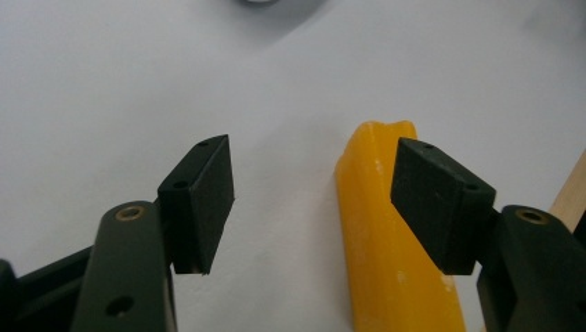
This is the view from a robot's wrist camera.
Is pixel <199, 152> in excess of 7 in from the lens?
no
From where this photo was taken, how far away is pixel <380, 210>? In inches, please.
5.5 in
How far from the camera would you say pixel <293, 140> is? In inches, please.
8.6 in
